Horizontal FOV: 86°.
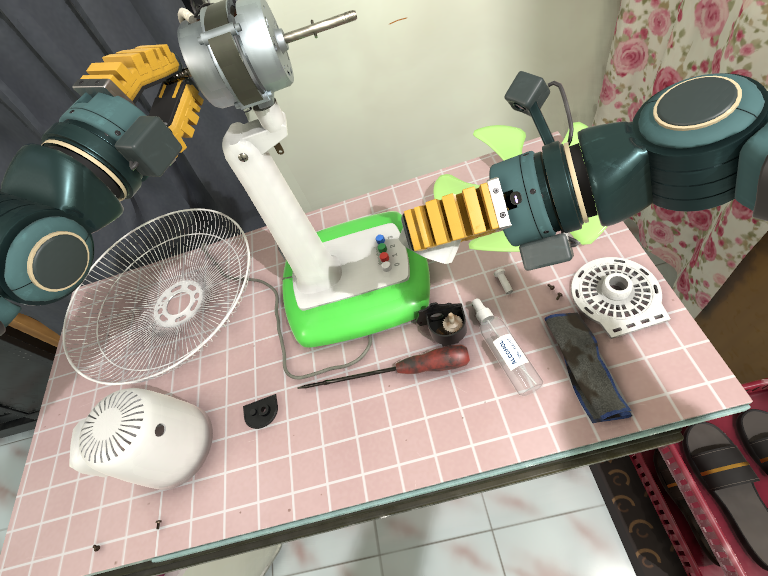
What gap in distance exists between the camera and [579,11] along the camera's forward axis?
107.7cm

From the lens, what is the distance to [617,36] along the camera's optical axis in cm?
108.6

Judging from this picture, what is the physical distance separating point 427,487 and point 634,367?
0.299 meters

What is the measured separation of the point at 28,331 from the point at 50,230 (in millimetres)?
1116

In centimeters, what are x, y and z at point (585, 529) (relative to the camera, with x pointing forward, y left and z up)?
(101.2, -49.3, -59.0)

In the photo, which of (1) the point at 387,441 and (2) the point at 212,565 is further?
(2) the point at 212,565

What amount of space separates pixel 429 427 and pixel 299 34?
0.462m

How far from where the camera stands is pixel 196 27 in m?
0.341

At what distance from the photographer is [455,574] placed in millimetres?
1026

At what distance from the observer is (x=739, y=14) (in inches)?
29.11

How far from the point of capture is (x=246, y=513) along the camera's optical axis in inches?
21.18

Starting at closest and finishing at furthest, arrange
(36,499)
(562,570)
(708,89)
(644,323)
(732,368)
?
(708,89) → (644,323) → (36,499) → (562,570) → (732,368)

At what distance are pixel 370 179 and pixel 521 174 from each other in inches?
45.35

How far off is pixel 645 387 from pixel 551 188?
0.350m

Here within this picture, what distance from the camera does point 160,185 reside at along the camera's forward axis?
3.437 feet

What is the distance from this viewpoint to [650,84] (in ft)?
3.598

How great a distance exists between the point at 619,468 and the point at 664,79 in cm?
96.0

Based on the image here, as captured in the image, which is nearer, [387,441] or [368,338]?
[387,441]

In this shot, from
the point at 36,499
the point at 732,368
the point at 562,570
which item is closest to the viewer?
the point at 36,499

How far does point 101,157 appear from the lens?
1.011 ft

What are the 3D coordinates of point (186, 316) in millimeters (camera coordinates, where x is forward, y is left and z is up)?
(734, 350, -51)

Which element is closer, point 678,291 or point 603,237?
point 603,237

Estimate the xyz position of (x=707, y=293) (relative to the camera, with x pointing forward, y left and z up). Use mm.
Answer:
(1018, -796, -14)
